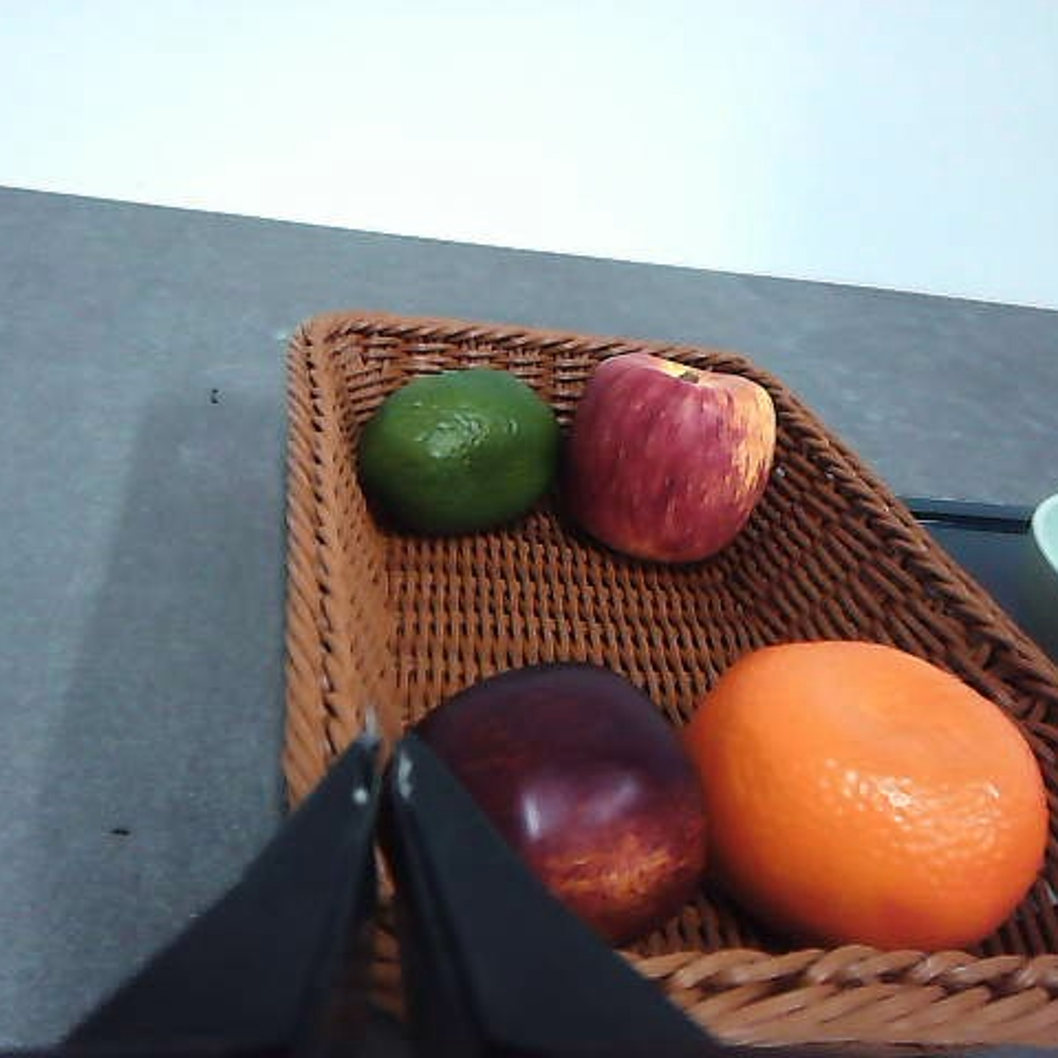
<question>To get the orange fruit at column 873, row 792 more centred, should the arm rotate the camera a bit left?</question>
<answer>No</answer>
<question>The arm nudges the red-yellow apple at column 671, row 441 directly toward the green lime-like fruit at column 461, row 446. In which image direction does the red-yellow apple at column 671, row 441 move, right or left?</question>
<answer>Left</answer>
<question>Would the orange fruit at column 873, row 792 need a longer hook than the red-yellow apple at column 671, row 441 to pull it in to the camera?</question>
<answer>No</answer>
